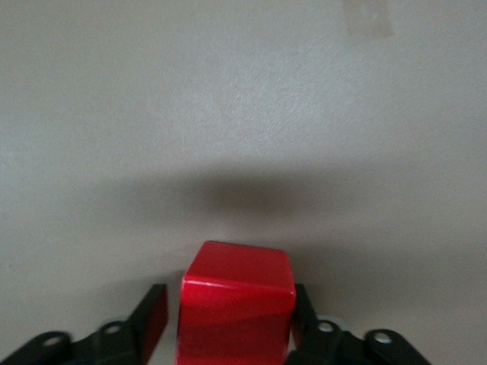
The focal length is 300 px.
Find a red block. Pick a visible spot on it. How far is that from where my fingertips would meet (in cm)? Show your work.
Where the fingertips would meet: pixel (227, 297), depth ≈ 16.4 cm
Red block: pixel (237, 290), depth ≈ 12.3 cm
Forward = object depth - fingertip depth = 12.3 - 16.4 = -4.1 cm
Right of the fingertips ≈ 0.7 cm
Down from the fingertips ≈ -1.8 cm
Straight-line distance = sqrt(forward^2 + right^2 + down^2) = sqrt((-4.1)^2 + 0.7^2 + (-1.8)^2) = 4.5 cm
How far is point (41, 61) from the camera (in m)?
0.162
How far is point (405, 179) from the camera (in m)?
0.161
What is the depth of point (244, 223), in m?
0.168
